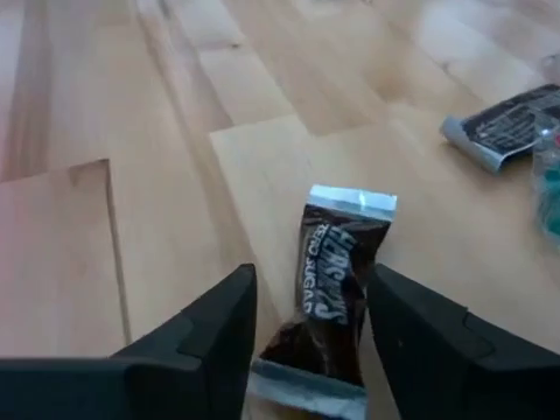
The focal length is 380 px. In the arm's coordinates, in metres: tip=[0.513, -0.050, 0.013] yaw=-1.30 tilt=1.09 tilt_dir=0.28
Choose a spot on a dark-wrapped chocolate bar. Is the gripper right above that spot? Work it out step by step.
Dark-wrapped chocolate bar: at (333, 278)
Spot straight below the gripper: (313, 279)
Gap right in the image ≈ 0.005 m
Gap up in the image ≈ 0.000 m
Image right, in the arm's axes = (cos(yaw), sin(yaw)) = (cos(-1.30), sin(-1.30)) = (0.267, -0.964)
Image up, in the arm's axes = (-sin(yaw), cos(yaw)) = (0.964, 0.267)
Move = gap right × image right + gap up × image up = 0.005 × (0.267, -0.964) + 0.000 × (0.964, 0.267) = (0.001, -0.005) m
Target = tip + move = (0.513, -0.050) + (0.001, -0.005) = (0.514, -0.055) m
Distance to move = √(0.001² + (-0.005)²) = 0.005 m
Lined up (within 0.02 m)? 0.005 < 0.02, so yes
